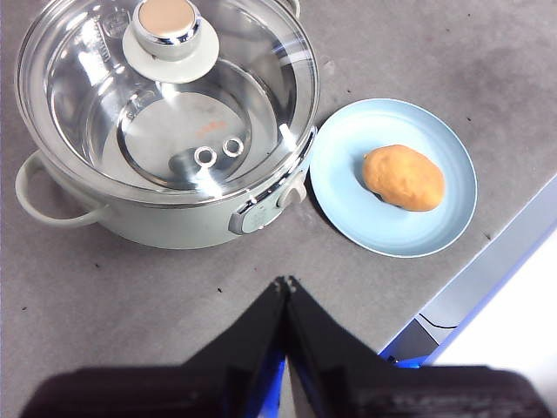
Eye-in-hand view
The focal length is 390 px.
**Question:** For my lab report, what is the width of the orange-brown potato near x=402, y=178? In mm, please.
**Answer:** Best guess: 65 mm.

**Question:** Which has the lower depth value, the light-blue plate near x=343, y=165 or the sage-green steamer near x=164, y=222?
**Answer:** The sage-green steamer sits closer.

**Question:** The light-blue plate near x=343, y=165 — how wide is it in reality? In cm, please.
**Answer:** Just about 19.5 cm.

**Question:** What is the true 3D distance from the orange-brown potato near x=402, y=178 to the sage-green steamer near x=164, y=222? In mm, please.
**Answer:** 251 mm or so.

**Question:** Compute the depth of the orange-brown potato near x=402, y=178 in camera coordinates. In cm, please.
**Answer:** About 42.5 cm from the camera.

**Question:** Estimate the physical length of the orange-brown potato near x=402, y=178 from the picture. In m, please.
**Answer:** Around 0.094 m long.

